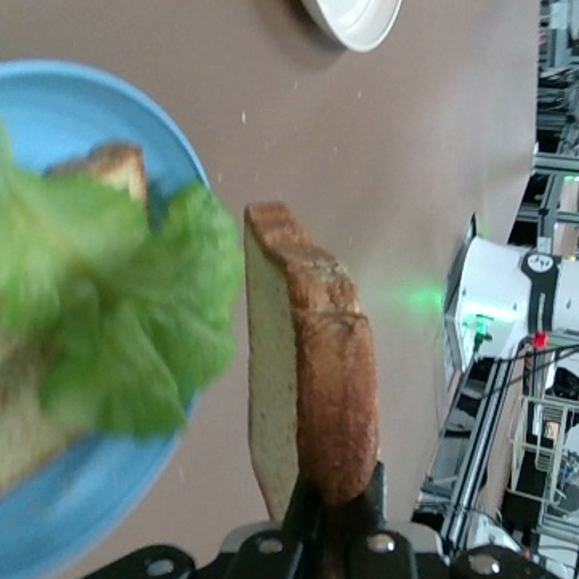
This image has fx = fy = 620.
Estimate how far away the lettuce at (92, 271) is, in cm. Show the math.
True size ≈ 9.3 cm
Opposite edges: (48, 413), (118, 190)
Size in pixels = √((118 - 48)² + (413 - 190)²) = 234 px
Distance from the camera = focal length × true size / size in pixels = 620 × 9.3 / 234 = 24.6 cm
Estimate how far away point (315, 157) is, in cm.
47.4
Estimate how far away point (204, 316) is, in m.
0.31
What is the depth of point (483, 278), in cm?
95.9
